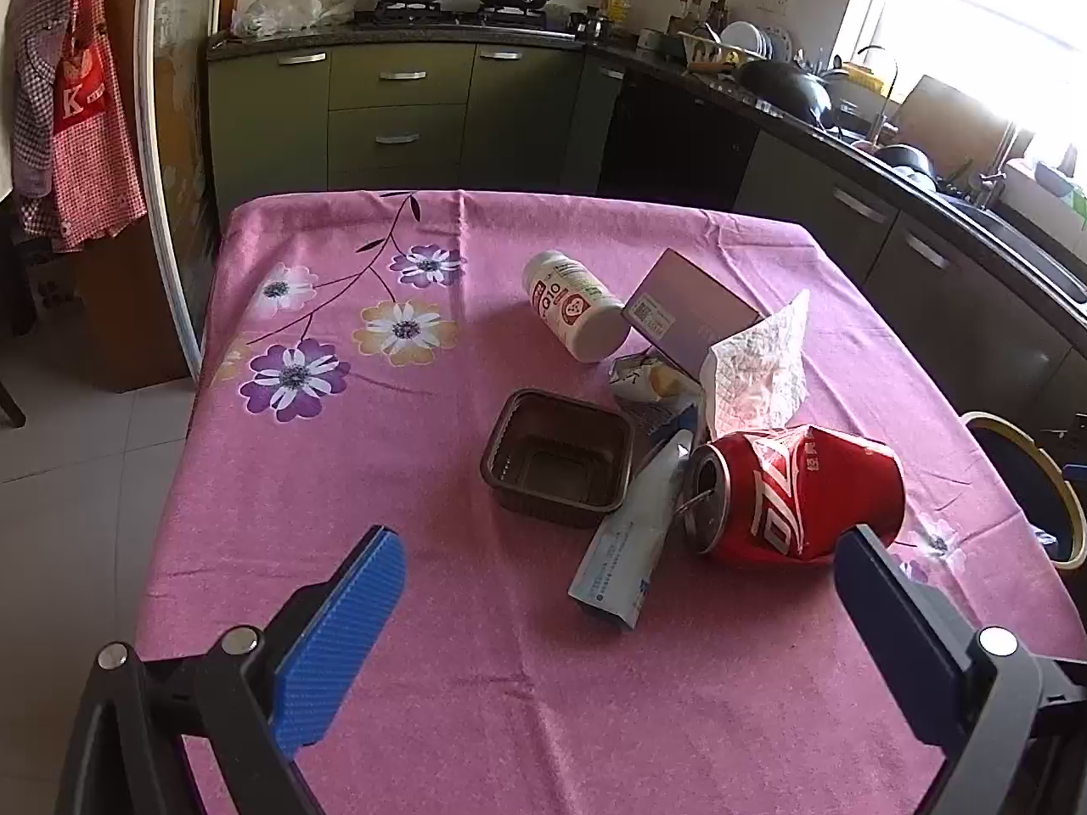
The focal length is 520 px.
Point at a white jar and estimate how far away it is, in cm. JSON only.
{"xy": [577, 316], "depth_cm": 32.1}
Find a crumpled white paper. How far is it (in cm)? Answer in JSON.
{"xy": [759, 367], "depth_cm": 28.5}
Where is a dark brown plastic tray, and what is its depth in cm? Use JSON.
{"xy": [560, 464], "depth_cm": 27.9}
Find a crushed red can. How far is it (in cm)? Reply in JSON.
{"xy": [793, 503], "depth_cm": 23.2}
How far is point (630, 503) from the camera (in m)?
0.24
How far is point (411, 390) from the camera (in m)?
0.29
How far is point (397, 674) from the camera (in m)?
0.18
